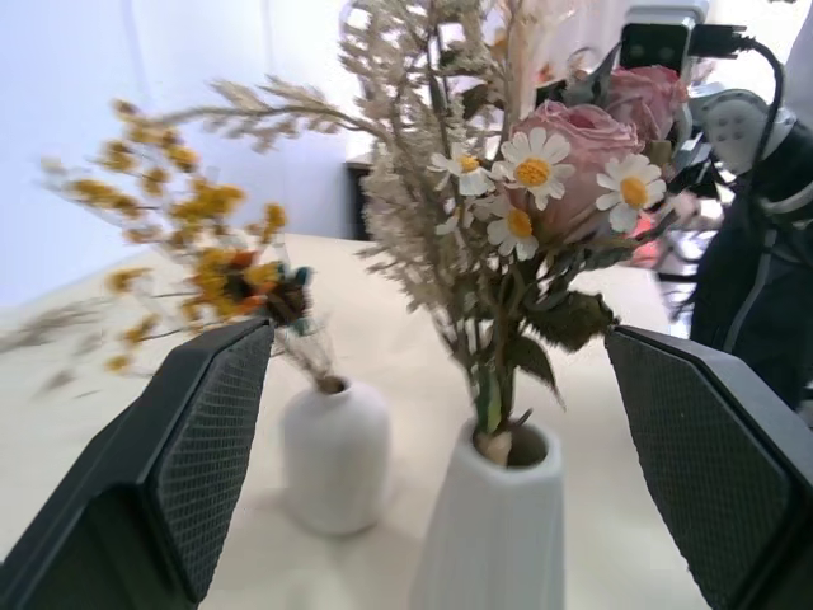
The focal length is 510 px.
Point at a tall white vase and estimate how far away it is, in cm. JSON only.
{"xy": [496, 535], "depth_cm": 19.9}
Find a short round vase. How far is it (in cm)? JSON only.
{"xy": [333, 455], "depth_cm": 29.7}
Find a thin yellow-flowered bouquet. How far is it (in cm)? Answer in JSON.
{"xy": [217, 254], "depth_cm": 24.0}
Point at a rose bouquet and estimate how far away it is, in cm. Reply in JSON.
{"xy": [559, 167], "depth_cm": 15.8}
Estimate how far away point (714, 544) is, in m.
0.068
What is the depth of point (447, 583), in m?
0.214
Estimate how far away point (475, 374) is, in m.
0.204
